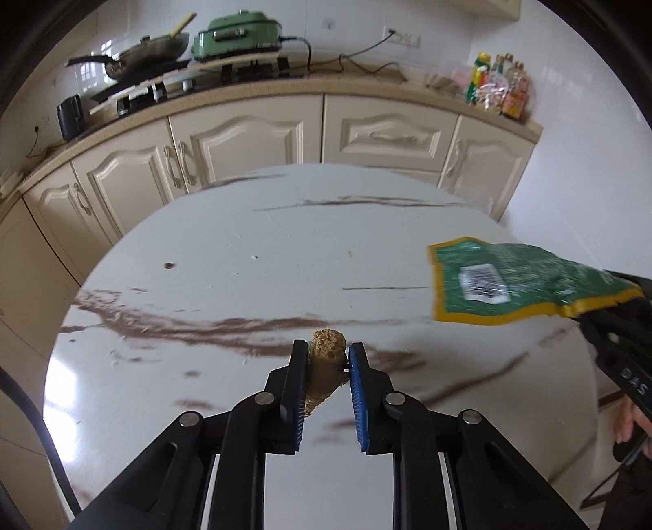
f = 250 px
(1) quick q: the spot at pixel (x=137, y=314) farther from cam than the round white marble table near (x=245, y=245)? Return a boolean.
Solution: False
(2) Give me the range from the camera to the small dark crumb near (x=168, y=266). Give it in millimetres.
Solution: 178 millimetres
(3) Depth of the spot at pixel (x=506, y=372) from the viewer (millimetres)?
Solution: 129 millimetres
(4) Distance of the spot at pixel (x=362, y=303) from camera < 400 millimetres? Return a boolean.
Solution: True
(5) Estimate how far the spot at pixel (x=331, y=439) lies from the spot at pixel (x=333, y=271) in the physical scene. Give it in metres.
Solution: 0.108 metres
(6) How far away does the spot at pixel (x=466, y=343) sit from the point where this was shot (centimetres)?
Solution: 14.3 centimetres
